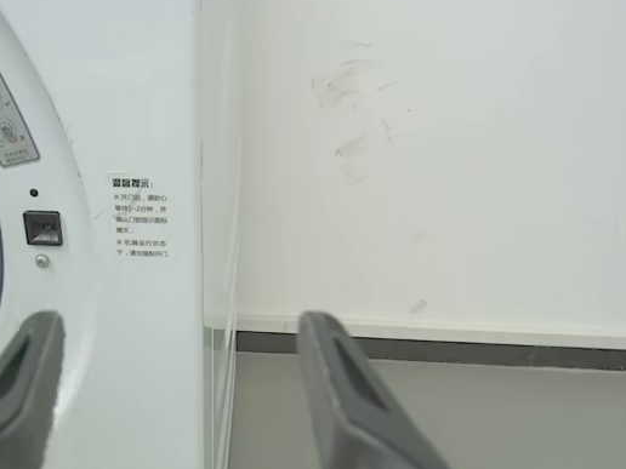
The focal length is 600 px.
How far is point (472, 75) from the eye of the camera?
90.8cm

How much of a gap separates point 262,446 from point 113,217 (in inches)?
24.94

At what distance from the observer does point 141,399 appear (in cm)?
37.2

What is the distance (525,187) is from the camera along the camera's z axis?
97.6 centimetres

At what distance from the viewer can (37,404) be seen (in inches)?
3.23

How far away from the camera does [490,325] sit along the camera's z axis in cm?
106.7

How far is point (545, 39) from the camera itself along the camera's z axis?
2.934 ft

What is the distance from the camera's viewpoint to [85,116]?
0.297m

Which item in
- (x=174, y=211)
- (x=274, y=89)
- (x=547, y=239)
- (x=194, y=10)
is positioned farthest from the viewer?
(x=547, y=239)

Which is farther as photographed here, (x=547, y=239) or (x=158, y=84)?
(x=547, y=239)

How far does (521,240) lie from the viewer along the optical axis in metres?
1.009

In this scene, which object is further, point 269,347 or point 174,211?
point 269,347

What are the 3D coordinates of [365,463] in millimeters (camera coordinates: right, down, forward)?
(7, 32, 84)

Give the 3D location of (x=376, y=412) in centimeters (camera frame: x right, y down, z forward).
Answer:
(0.9, 2.6, 9.0)

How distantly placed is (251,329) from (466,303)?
0.356 metres

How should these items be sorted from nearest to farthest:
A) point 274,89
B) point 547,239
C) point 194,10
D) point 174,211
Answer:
point 194,10 → point 174,211 → point 274,89 → point 547,239

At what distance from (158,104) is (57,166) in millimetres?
76

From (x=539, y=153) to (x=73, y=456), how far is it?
0.790m

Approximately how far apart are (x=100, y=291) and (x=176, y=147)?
0.331 ft

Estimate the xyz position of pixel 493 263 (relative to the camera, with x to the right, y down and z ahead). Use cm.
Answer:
(27.4, 4.8, 102.3)

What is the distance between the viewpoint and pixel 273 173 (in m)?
0.953

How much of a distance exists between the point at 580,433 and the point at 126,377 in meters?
0.811

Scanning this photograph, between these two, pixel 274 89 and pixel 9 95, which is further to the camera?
pixel 274 89
